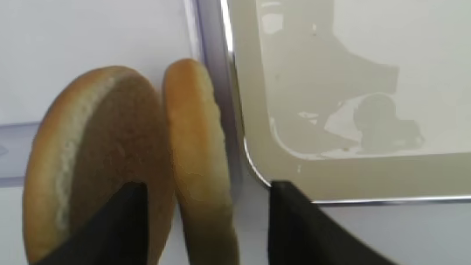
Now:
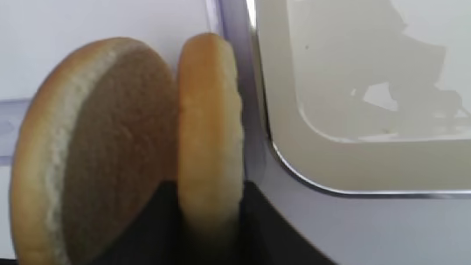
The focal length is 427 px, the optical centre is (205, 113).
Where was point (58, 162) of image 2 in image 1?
[67, 170]
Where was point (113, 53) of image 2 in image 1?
[111, 79]
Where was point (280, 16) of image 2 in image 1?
[254, 49]
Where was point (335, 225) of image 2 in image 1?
hidden
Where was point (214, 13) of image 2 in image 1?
[197, 46]
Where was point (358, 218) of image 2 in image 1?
hidden
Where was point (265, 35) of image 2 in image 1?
[241, 65]
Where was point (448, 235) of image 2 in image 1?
[405, 243]
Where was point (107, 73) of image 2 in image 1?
[107, 96]
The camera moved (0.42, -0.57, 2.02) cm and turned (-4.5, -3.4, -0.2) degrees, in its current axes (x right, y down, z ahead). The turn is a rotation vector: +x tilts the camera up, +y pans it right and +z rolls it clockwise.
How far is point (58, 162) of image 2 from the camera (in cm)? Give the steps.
Match in image 1: (67, 170)
Lens distortion: small
With the camera's turn undone = (67, 170) rotated by (4.5, 3.4, 0.2) degrees = (95, 135)
Disparity in x = 95 − 58 = 37 px
Pixels from centre = 95 − 205 = -110 px
Depth = (focal length × move right − pixels from centre × move ahead) ÷ disparity = (427 × 0.42 − (-110) × 2.02) ÷ 37 = (179.34 − (-222.2)) ÷ 37 = 401.54 ÷ 37 = 10.9 cm
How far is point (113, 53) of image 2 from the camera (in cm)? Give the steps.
Match in image 1: (111, 79)
Lens distortion: small
With the camera's turn undone = (111, 79) rotated by (4.5, 3.4, 0.2) degrees = (137, 45)
Disparity in x = 137 − 113 = 24 px
Pixels from centre = 137 − 205 = -68 px
Depth = (focal length × move right − pixels from centre × move ahead) ÷ disparity = (427 × 0.42 − (-68) × 2.02) ÷ 24 = (179.34 − (-137.36)) ÷ 24 = 316.7 ÷ 24 = 13.2 cm
